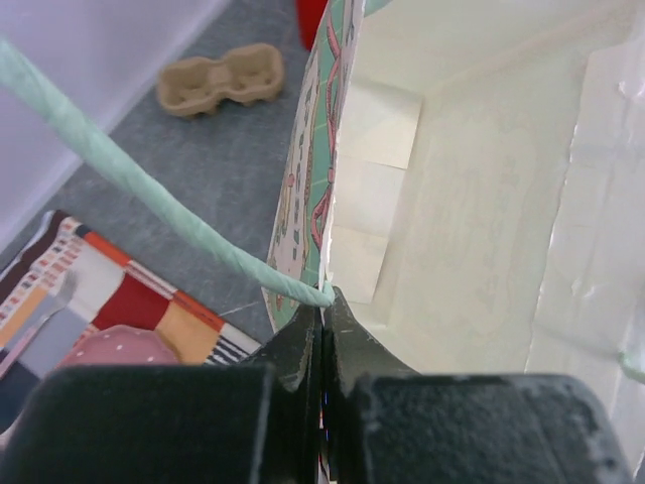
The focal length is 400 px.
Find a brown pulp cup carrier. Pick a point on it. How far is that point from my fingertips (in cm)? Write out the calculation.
Where the fingertips would meet: pixel (323, 293), depth ≈ 14.9 cm
Brown pulp cup carrier: pixel (247, 76), depth ≈ 70.4 cm
Forward = object depth − fingertip depth = 70.4 − 14.9 = 55.5 cm
Right of the fingertips ≈ -14.3 cm
Down from the fingertips ≈ -31.8 cm
Straight-line distance = √(forward² + right² + down²) = √(55.5² + (-14.3)² + (-31.8)²) = 65.5 cm
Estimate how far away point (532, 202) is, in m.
0.212
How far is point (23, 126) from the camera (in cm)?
60.8
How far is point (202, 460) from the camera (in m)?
0.029
